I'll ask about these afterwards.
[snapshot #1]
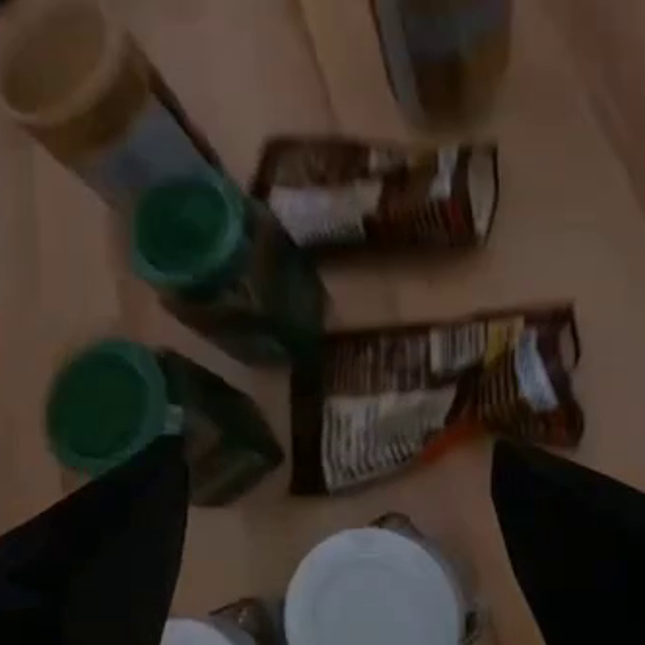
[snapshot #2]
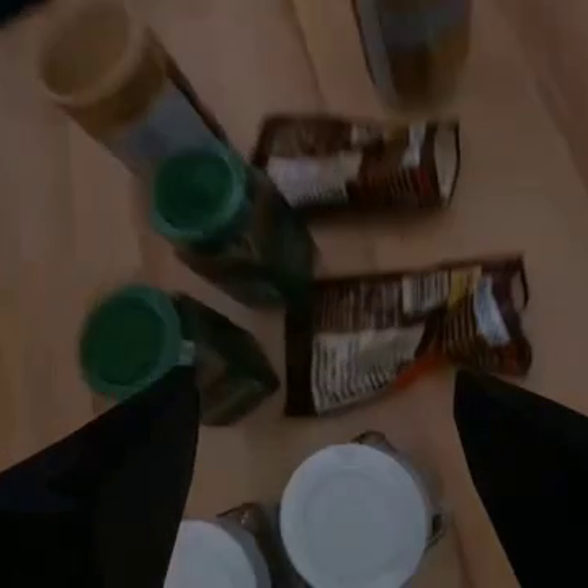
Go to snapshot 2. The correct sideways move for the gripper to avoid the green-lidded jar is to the right.
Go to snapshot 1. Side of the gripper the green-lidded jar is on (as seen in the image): left
